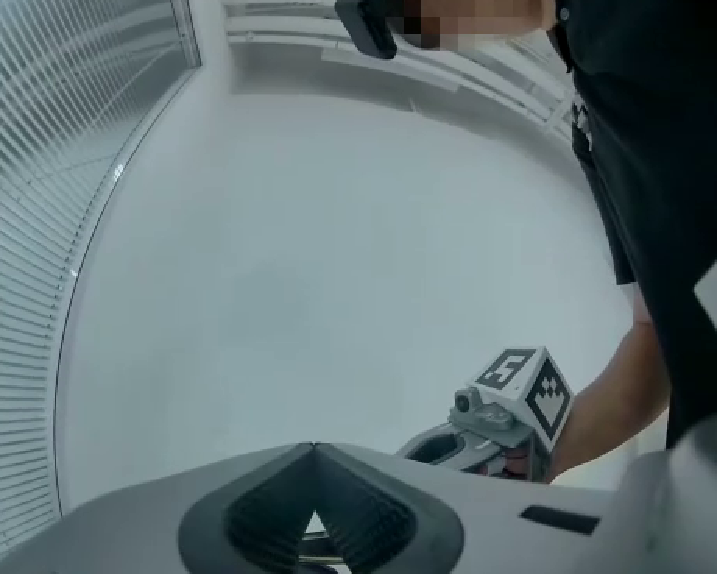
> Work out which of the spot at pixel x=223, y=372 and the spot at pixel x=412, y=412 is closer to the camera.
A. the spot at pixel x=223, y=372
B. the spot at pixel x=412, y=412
A.
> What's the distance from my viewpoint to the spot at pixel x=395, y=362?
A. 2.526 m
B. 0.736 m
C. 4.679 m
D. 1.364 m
B.
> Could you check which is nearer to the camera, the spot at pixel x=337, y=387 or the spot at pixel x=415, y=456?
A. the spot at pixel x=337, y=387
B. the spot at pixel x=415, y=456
B.
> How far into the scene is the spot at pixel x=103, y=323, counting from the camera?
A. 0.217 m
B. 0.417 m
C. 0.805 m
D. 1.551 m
B.
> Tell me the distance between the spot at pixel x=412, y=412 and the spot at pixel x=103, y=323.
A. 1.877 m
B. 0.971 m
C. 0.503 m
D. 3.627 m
B.
